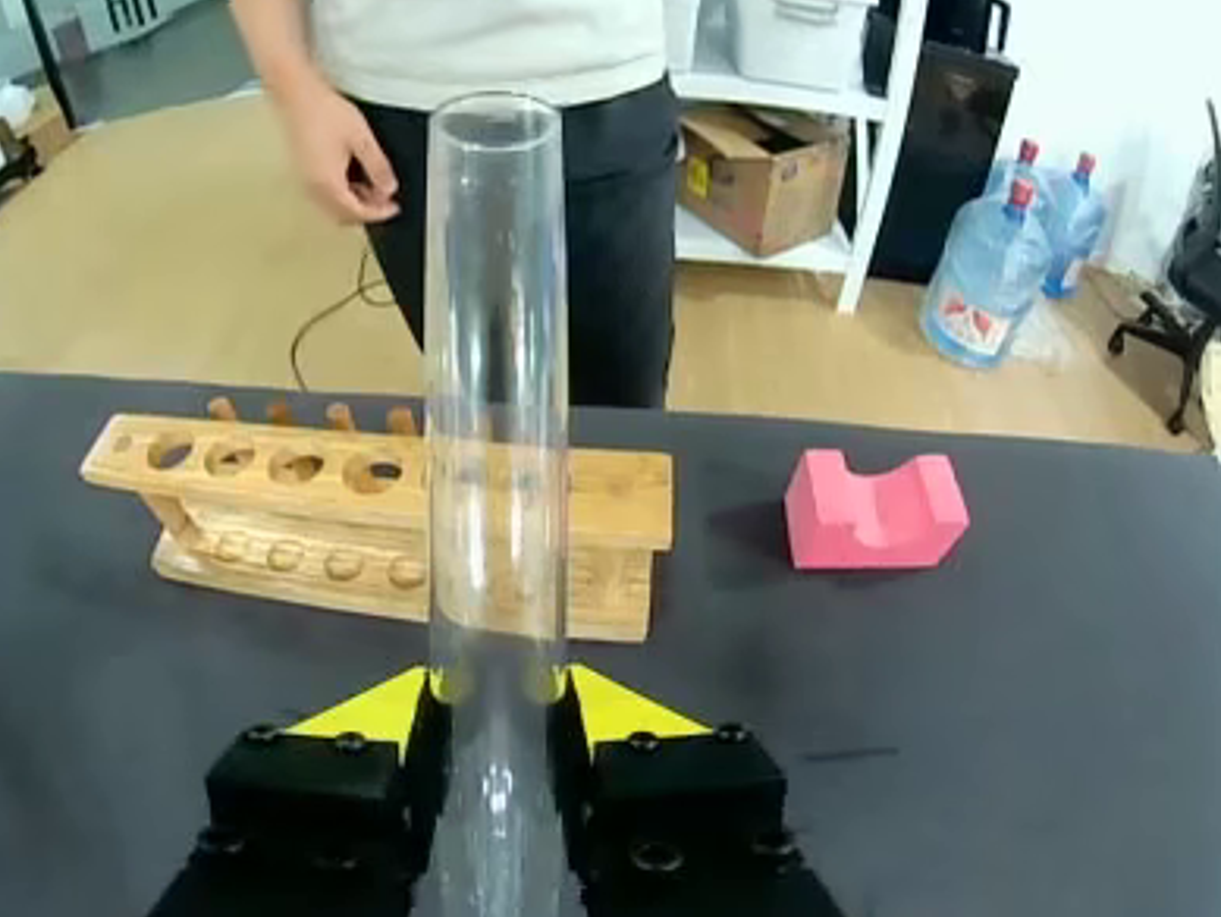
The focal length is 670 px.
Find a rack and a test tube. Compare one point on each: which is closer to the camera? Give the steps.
Rack: pixel (858, 108), depth ≈ 114.0 cm
Test tube: pixel (494, 315), depth ≈ 10.3 cm
Depths: 10.3 < 114.0
Answer: test tube
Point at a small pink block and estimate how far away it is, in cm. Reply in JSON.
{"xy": [892, 519], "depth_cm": 27.3}
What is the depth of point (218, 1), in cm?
267.2
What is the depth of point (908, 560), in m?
0.275
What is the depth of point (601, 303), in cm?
70.5
